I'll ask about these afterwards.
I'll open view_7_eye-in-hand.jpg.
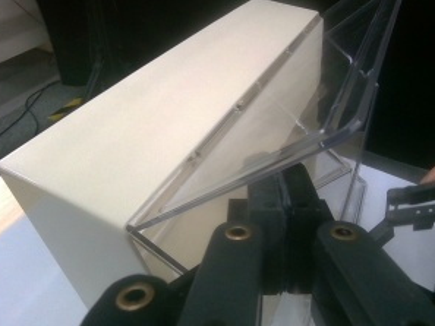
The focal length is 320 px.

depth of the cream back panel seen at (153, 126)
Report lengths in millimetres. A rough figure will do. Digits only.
155
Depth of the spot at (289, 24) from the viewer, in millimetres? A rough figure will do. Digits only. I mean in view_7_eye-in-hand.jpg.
258
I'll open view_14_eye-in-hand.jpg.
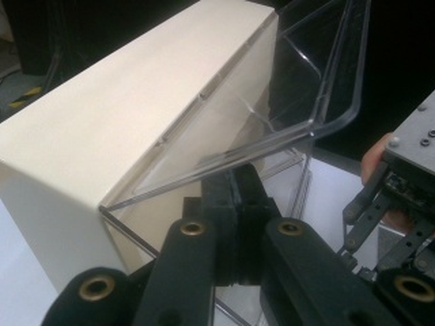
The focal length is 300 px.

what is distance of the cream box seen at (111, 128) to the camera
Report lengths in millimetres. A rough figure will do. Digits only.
134
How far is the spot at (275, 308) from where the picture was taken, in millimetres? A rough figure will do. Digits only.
69
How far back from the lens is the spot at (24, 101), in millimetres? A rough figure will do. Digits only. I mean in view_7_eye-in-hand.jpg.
1714
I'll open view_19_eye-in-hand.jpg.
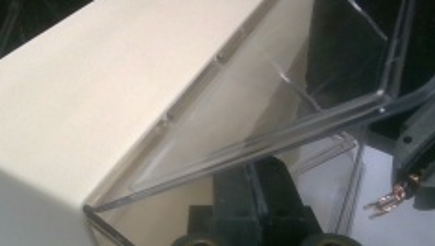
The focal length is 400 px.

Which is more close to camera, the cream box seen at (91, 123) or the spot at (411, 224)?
cream box seen at (91, 123)
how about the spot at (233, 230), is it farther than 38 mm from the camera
yes
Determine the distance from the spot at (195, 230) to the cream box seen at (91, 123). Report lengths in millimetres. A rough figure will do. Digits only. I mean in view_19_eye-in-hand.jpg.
63
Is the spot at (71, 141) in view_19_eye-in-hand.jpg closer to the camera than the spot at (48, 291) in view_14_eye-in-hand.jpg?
yes
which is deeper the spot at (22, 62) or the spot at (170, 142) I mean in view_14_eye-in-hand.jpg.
spot at (22, 62)
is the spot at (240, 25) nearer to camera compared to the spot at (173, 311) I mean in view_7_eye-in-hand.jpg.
no
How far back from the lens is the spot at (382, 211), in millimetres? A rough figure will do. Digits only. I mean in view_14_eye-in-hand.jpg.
225
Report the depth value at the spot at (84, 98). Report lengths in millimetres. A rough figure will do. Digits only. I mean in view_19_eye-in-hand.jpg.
138
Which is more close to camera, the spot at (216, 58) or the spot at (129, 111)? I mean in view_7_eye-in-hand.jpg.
spot at (129, 111)
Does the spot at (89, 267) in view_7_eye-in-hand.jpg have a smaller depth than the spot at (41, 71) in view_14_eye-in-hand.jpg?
yes
